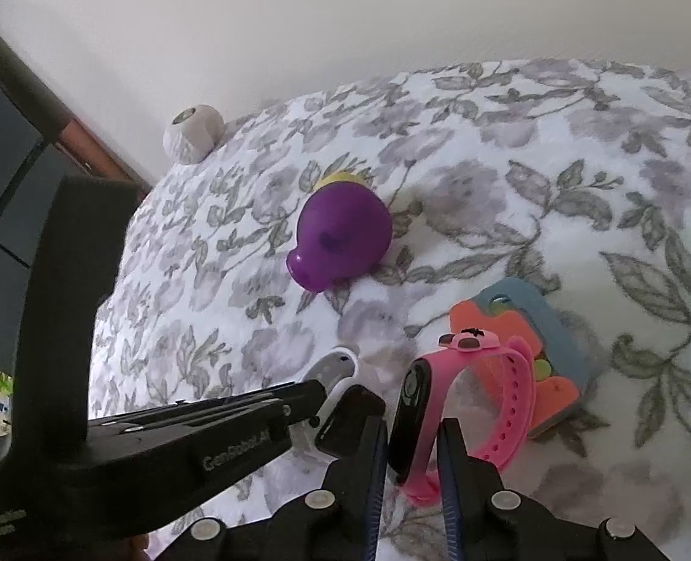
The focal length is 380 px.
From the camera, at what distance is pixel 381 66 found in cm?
44.7

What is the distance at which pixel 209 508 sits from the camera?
0.21 m

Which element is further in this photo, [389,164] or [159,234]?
[159,234]

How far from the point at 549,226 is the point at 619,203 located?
0.05m

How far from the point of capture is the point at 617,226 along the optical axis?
0.16 m

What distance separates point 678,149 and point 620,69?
5.00 inches

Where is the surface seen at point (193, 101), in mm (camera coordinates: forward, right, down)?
(747, -358, -414)

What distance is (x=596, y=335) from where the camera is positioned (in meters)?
0.14

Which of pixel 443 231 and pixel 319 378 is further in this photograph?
pixel 443 231

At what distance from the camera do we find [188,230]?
1.486ft

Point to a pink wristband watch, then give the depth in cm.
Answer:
(493, 387), 14.4 cm

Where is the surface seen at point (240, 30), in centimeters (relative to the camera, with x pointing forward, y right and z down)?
(50.2, -18.7, -40.9)

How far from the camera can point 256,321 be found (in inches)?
10.82

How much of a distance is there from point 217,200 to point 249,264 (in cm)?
17.4

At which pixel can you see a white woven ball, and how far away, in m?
(193,133), 0.564 m

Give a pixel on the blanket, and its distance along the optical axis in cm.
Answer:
[523, 155], 22.7 cm

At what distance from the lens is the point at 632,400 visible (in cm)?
11.8

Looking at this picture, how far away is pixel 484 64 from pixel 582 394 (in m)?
0.34

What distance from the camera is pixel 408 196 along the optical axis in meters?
0.26

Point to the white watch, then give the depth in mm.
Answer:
[334,367], 188 mm

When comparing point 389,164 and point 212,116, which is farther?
point 212,116
